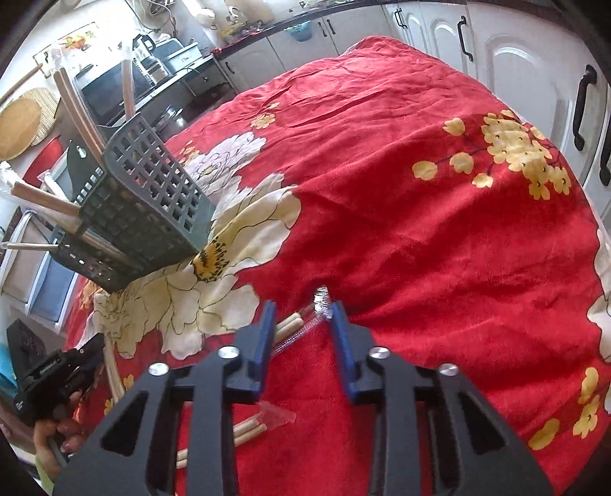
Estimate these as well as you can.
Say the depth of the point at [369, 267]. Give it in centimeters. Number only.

12.0

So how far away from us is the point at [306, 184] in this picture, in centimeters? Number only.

15.4

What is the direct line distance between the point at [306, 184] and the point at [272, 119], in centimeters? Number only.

16.6

